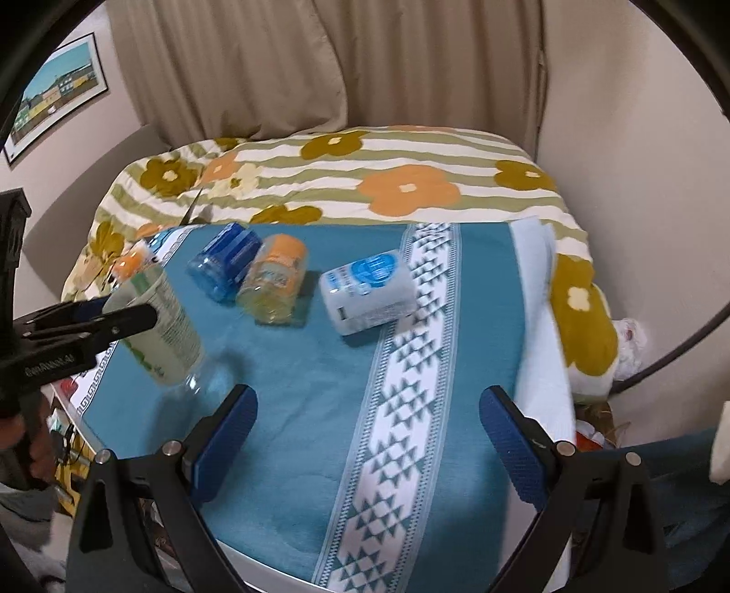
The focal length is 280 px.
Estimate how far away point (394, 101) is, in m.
1.050
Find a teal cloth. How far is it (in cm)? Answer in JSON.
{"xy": [274, 509], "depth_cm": 17.7}
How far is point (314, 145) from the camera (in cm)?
96.5
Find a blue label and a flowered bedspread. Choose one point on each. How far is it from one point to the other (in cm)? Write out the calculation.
Blue label: pixel (373, 270), depth: about 23.1 cm
Flowered bedspread: pixel (416, 174), depth: about 76.2 cm
Gap across the image: about 40.6 cm
Depth gap = 76.2 - 23.1 = 53.1 cm
Total distance = sqrt(gap across the image^2 + depth gap^2) = sqrt(40.6^2 + 53.1^2) = 66.8 cm
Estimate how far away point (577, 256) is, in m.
0.426
